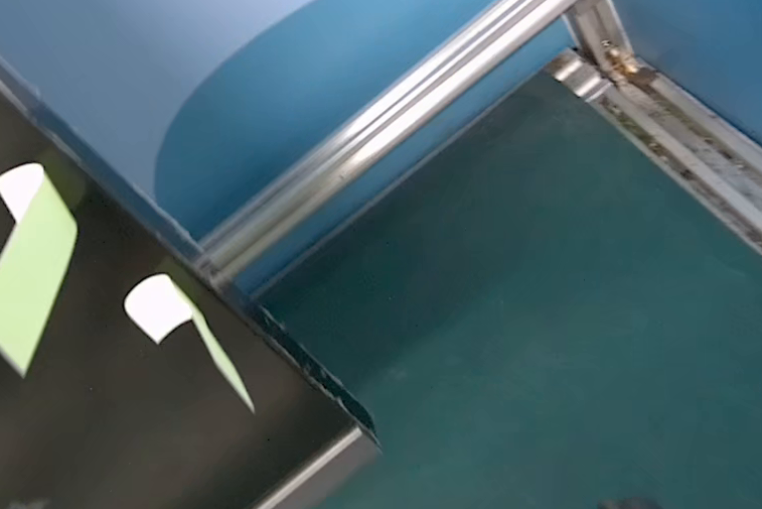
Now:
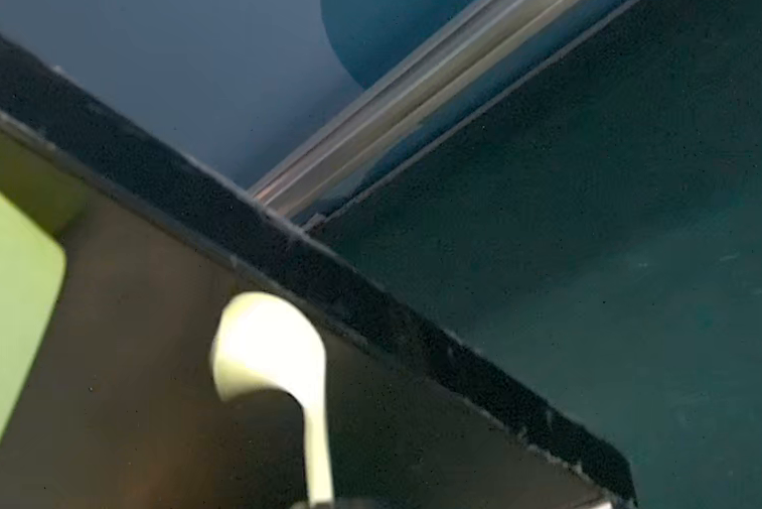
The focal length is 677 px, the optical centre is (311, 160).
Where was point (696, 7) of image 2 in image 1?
[428, 191]
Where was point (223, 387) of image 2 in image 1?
[129, 327]
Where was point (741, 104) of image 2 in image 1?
[458, 254]
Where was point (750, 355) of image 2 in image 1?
[471, 427]
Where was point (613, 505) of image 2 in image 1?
[358, 433]
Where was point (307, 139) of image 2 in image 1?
hidden
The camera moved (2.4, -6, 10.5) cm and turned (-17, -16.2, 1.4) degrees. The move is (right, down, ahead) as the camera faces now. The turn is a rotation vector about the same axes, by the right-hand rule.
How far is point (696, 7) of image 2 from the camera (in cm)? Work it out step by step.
Match in image 1: (428, 191)
Lens distortion: small, but non-square pixels can throw off triangulation
Estimated depth: about 42.3 cm
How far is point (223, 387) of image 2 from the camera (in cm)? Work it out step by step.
Match in image 1: (129, 327)
Lens distortion: small, but non-square pixels can throw off triangulation
Estimated depth: about 13.6 cm
